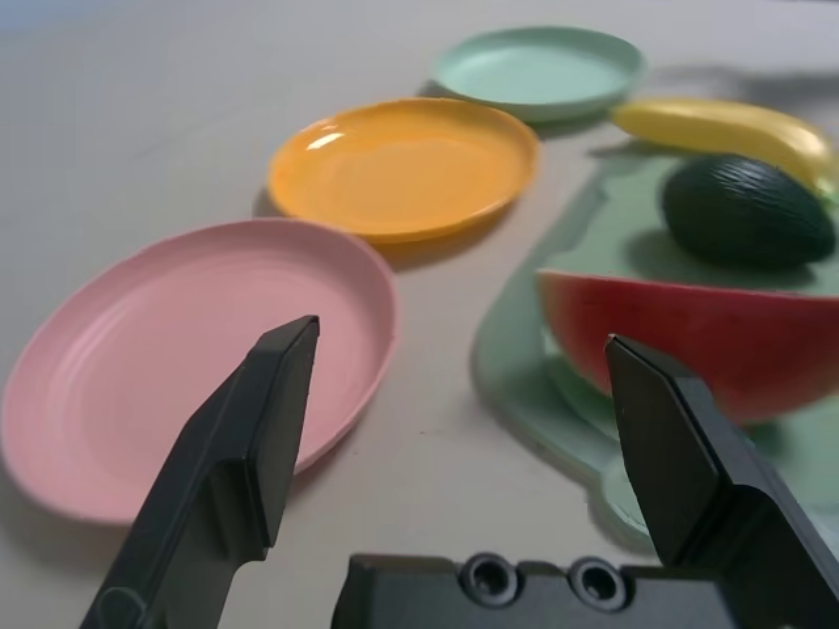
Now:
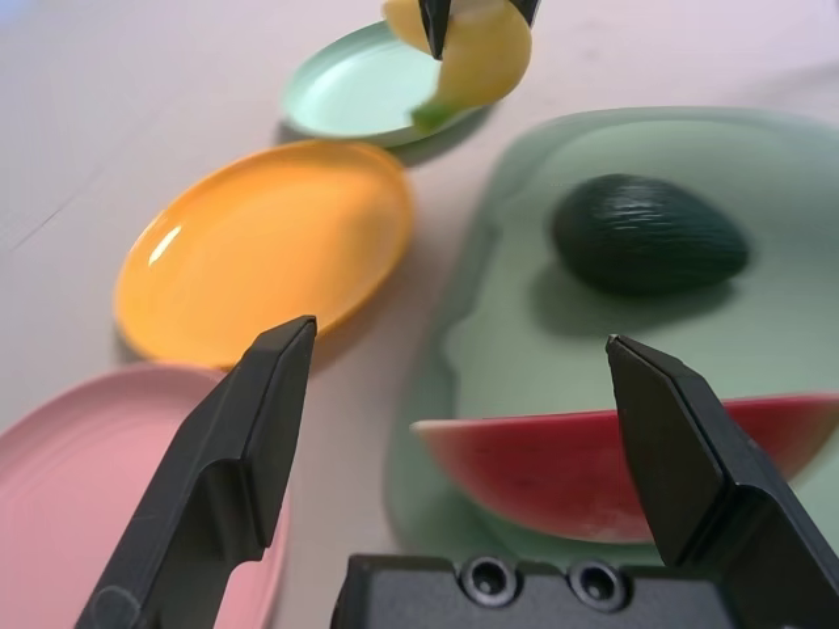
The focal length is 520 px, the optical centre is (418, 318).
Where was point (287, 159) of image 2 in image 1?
[433, 108]
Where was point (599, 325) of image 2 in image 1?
[685, 284]
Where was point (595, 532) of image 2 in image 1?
hidden
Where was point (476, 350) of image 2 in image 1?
hidden
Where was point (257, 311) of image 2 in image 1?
[384, 212]
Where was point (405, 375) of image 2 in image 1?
[503, 284]
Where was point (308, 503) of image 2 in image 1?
[402, 354]
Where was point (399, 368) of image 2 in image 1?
[498, 278]
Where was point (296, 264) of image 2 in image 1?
[424, 186]
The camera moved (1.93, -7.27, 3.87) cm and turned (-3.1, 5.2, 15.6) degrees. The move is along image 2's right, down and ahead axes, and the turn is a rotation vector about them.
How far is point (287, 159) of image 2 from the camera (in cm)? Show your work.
Same point in image 1: (433, 108)
Lens distortion: small
Corrected for the turn = (433, 108) rotated by (3.1, -5.2, -15.6) degrees = (323, 84)
Disparity in y = 84 - 159 = -75 px
Pixels from centre = 84 - 318 = -234 px
Depth = (focal length * move down - pixels from centre * move ahead) / disparity = (520 * (-7.27) - (-234) * 3.87) / (-75) = (-3780.4 - (-905.58)) / (-75) = -2874.82 / (-75) = 38.3 cm
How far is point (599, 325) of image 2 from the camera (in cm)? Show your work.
Same point in image 1: (685, 284)
Lens distortion: small
Corrected for the turn = (685, 284) rotated by (3.1, -5.2, -15.6) degrees = (609, 196)
Disparity in y = 196 - 325 = -129 px
Pixels from centre = 196 - 318 = -122 px
Depth = (focal length * move down - pixels from centre * move ahead) / disparity = (520 * (-7.27) - (-122) * 3.87) / (-129) = (-3780.4 - (-472.14)) / (-129) = -3308.26 / (-129) = 25.6 cm
